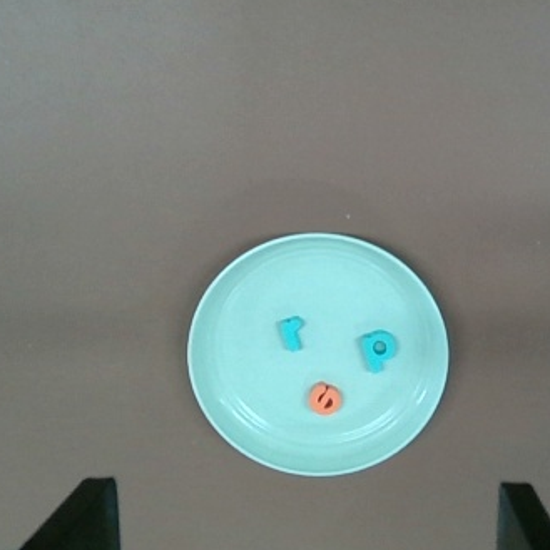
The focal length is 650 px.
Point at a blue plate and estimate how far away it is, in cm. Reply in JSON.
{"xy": [325, 313], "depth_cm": 50.4}
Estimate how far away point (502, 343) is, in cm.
51.3
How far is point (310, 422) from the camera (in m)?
0.526
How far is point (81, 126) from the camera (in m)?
0.471
